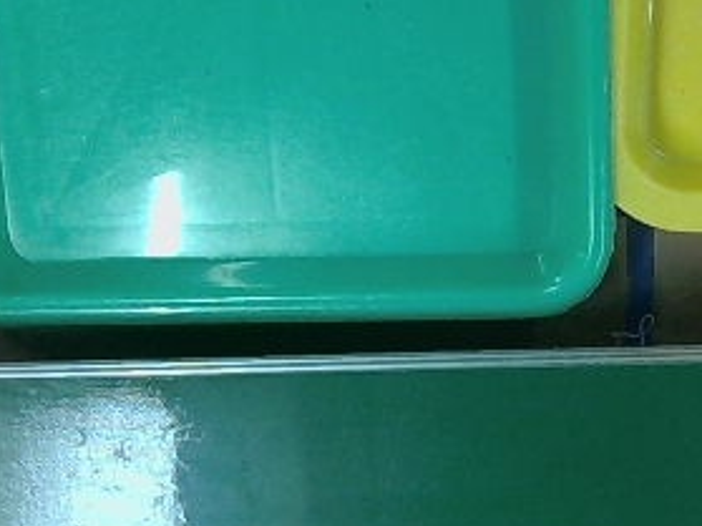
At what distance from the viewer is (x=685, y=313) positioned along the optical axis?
17.04 inches

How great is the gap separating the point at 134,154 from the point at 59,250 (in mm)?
48

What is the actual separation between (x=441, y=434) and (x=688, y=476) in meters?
0.083

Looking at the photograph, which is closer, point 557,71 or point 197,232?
point 557,71

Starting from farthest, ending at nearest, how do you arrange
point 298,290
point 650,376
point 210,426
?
point 298,290, point 210,426, point 650,376

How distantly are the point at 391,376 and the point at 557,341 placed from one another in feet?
0.289

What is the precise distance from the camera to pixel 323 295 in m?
0.428

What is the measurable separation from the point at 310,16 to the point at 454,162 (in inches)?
2.91

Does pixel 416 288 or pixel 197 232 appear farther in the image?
pixel 197 232

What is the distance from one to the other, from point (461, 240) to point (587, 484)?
109 mm

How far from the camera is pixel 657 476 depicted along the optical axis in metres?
0.373

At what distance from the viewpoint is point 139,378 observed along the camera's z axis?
1.313 feet

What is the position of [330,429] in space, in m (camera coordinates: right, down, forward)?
(-0.007, 0.055, 0.391)

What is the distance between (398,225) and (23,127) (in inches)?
5.72

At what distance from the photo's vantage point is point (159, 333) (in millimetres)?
463

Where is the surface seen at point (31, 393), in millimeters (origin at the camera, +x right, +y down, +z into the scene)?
(-106, 44, 407)

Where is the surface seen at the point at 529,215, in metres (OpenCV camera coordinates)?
(0.066, -0.018, 0.432)

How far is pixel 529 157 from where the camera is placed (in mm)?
430

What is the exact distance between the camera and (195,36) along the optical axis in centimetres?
44.9

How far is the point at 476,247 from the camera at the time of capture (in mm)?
438

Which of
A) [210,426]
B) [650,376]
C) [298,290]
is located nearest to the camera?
[650,376]

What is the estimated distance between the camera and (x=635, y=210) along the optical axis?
1.325ft
